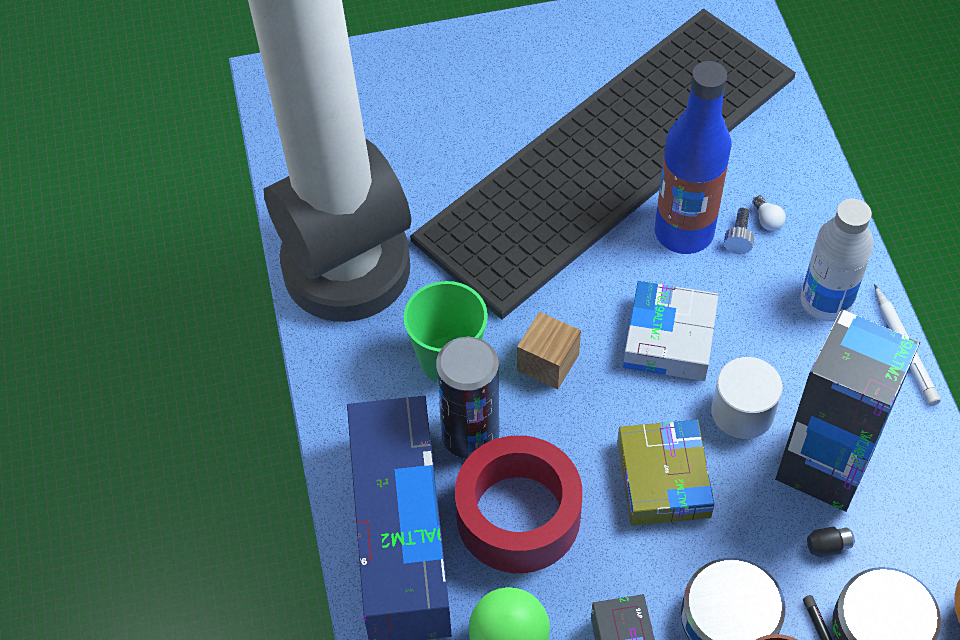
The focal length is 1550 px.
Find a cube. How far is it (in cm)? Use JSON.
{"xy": [548, 350], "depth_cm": 142.5}
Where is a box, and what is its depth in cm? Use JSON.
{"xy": [845, 408], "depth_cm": 125.3}
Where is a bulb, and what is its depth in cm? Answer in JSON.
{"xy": [769, 214], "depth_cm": 152.8}
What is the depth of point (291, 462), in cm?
229.2
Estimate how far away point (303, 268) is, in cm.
144.8
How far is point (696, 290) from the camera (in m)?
1.47
